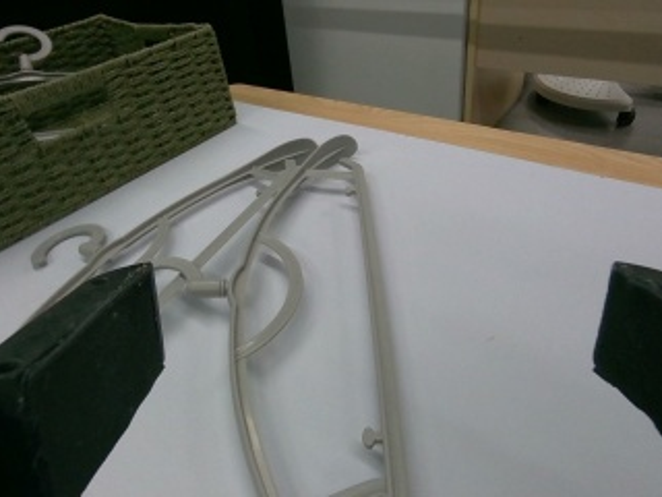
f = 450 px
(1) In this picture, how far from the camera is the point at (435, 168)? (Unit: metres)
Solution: 0.435
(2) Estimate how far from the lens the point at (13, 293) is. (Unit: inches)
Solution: 14.6
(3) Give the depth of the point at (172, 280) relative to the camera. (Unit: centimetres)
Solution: 35.5
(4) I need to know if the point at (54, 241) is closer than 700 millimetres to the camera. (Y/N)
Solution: Y
